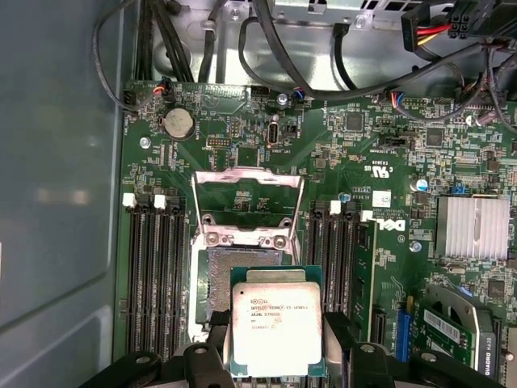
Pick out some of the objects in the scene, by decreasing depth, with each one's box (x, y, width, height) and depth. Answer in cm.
- black cable: [198, 0, 29, 83], 23.8 cm
- black cable: [153, 0, 41, 82], 23.3 cm
- black cable: [150, 0, 36, 82], 23.3 cm
- black cable: [333, 23, 25, 68], 23.3 cm
- green motherboard: [114, 83, 403, 277], 22.7 cm
- black RAM slot: [156, 217, 15, 142], 22.3 cm
- black RAM slot: [169, 213, 16, 143], 22.2 cm
- black RAM slot: [126, 213, 15, 139], 22.0 cm
- metal CPU socket bracket: [188, 167, 117, 174], 22.0 cm
- blue connector slot: [395, 310, 18, 52], 21.9 cm
- silver heatsink: [436, 197, 74, 62], 21.7 cm
- black cable: [395, 70, 92, 52], 21.7 cm
- black cable: [486, 48, 31, 86], 21.7 cm
- black cable: [237, 17, 57, 78], 19.0 cm
- black cable: [92, 0, 61, 112], 18.8 cm
- black cable: [254, 0, 228, 101], 16.4 cm

